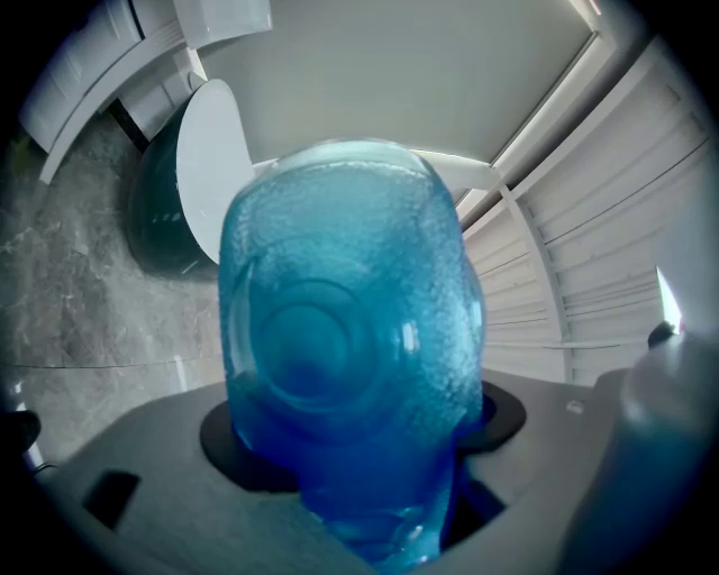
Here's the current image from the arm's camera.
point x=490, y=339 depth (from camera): 2.0 metres.
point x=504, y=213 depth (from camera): 1.5 metres.
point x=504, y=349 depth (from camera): 1.8 metres.
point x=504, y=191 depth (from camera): 1.3 metres.
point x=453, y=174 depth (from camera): 1.2 metres.
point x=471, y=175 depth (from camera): 1.2 metres.
